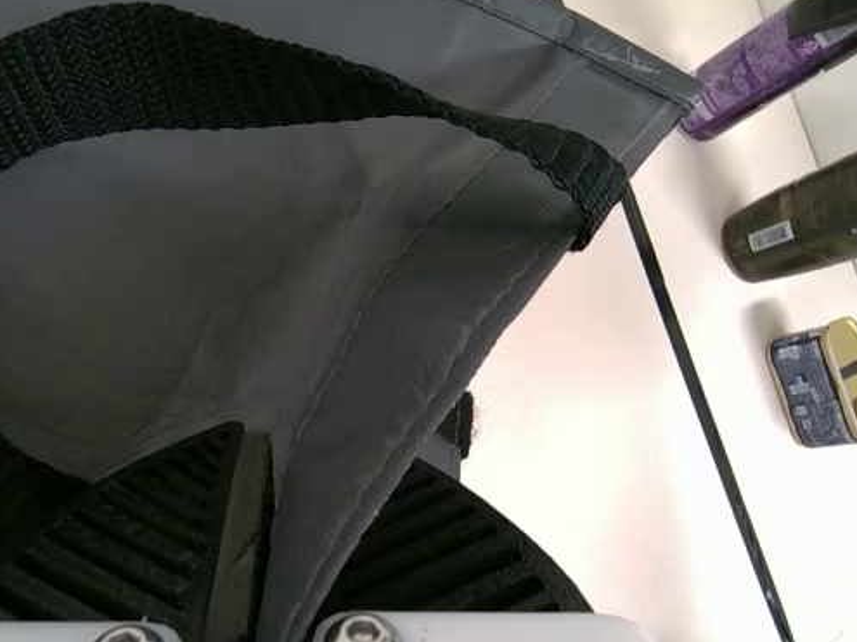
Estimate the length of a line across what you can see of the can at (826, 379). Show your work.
Actual span ≈ 9.2 cm
Endpoints: (810, 331), (848, 444)
Span in the image = √((848 − 810)² + (444 − 331)²) = 119 px
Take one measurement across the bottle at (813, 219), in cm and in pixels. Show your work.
Actual span ≈ 6.8 cm
Endpoints: (796, 182), (833, 263)
Span in the image = √((833 − 796)² + (263 − 182)²) = 89 px
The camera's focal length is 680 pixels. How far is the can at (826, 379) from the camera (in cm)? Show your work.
Distance = focal length × actual span / span in the image = 680 × 9.2 / 119 = 52.6 cm
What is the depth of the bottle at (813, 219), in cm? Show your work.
Distance = focal length × actual span / span in the image = 680 × 6.8 / 89 = 52.0 cm
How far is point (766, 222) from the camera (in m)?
0.53
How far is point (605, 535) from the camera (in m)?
0.43
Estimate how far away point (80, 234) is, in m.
0.23
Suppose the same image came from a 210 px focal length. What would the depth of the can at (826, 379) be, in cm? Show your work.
Distance = focal length × actual span / span in the image = 210 × 9.2 / 119 = 16.2 cm
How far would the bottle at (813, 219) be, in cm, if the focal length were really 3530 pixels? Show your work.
Distance = focal length × actual span / span in the image = 3530 × 6.8 / 89 = 269.7 cm
